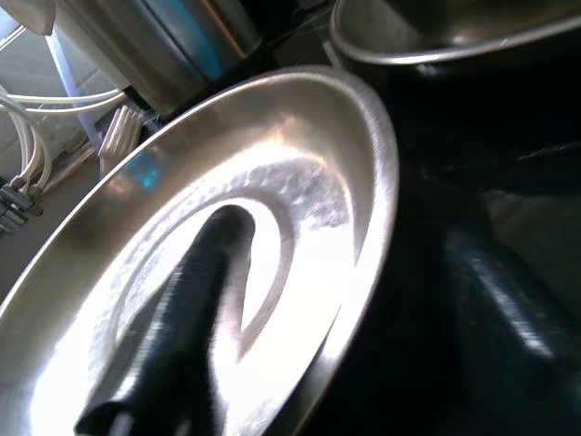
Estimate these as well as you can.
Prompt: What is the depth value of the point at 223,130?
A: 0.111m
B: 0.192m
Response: B

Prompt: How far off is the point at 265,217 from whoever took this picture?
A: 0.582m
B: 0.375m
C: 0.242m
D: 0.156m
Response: D

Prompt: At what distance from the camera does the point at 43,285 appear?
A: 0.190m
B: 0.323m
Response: A

